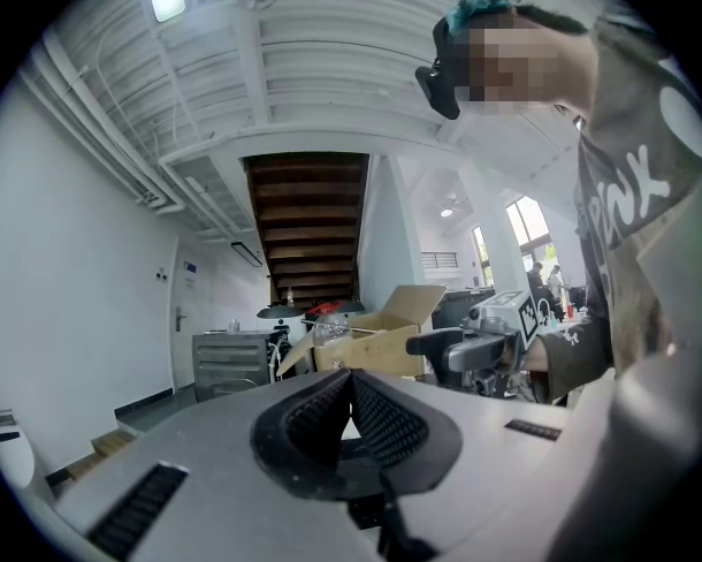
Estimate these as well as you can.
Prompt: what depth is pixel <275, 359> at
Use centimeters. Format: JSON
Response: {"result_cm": 91.5}

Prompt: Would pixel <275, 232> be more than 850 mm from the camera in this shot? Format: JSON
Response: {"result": true}

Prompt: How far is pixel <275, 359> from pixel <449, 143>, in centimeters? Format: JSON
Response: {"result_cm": 236.6}

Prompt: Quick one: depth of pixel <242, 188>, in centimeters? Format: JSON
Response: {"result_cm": 162.9}

